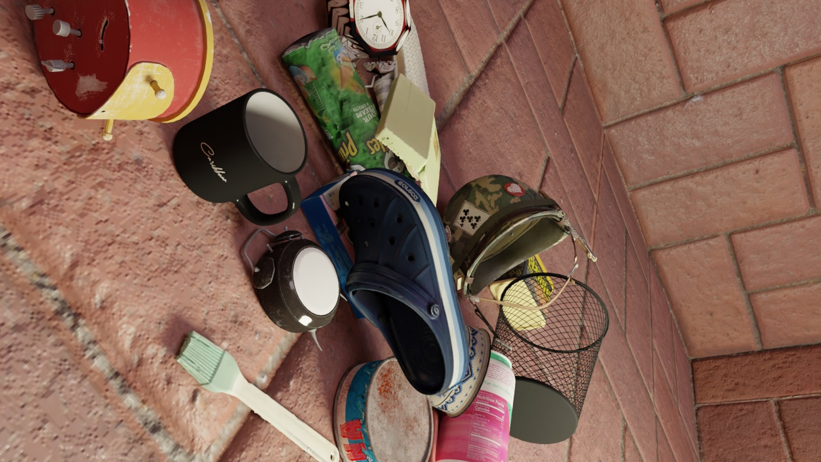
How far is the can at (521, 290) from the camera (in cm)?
107.5
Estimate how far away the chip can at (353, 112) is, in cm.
70.7
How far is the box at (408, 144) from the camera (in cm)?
73.8
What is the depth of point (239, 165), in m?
0.486
